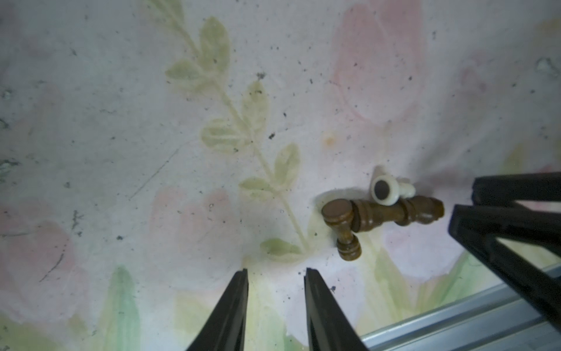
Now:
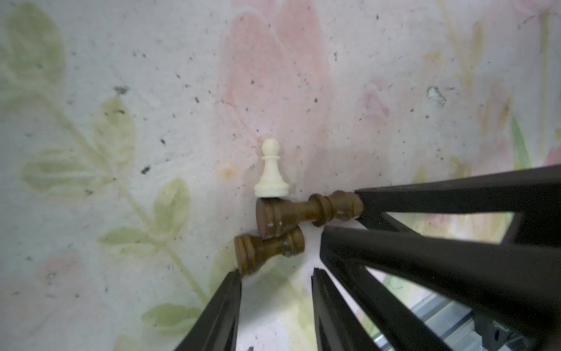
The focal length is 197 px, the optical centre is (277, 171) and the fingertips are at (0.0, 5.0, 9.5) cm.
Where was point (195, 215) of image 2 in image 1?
[302, 173]
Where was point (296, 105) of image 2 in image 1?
[391, 83]
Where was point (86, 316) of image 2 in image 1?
[228, 236]
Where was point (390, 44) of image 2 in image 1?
[496, 17]
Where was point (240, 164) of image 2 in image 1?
[339, 135]
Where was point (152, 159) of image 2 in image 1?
[276, 128]
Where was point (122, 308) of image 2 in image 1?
[249, 236]
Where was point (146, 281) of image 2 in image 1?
[265, 219]
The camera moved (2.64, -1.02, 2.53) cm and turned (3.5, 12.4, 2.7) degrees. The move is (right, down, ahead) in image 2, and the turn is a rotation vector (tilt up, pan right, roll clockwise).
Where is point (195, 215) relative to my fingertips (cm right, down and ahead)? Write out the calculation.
Match in image 1: (302, 173)
Lens distortion: small
With the camera's turn undone = (302, 173) rotated by (-3.5, -12.4, -2.7) degrees = (260, 185)
Shift in x = 260 - 195 = 65 px
Pixels from centre = 260 - 277 = -17 px
Depth = (focal length × move right - pixels from centre × move ahead) / shift = (197 × 2.64 - (-17) × 2.53) / 65 = (520.08 - (-43.01)) / 65 = 563.09 / 65 = 8.7 cm
Right of the camera = (x - centre x) × depth / focal length = (195 - 277) × 8.7 / 197 = -3.6 cm
Down from the camera = (y - centre y) × depth / focal length = (215 - 171) × 8.7 / 197 = 1.9 cm
From the fingertips = (right, down, depth) - fingertips = (-3.6, 1.9, 8.7) - (0.0, 5.0, 9.5) = (-3.6, -3.1, -0.8) cm
Between the fingers? no
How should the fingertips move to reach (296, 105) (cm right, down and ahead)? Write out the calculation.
Match in image 1: (391, 83)
Lens distortion: small
With the camera's turn undone = (391, 83) rotated by (-3.5, -12.4, -2.7) degrees = (334, 100)
Shift in x = 334 - 296 = 38 px
Pixels from centre = 334 - 277 = 57 px
Depth = (focal length × move right - pixels from centre × move ahead) / shift = (197 × 2.64 - 57 × 2.53) / 38 = (520.08 - 144.21) / 38 = 375.87 / 38 = 9.9 cm
Right of the camera ≈ 1.0 cm
Down from the camera ≈ -3.1 cm
From the fingertips = (right, down, depth) - fingertips = (1.0, -3.1, 9.9) - (0.0, 5.0, 9.5) = (1.0, -8.1, 0.4) cm
Between the fingers? no
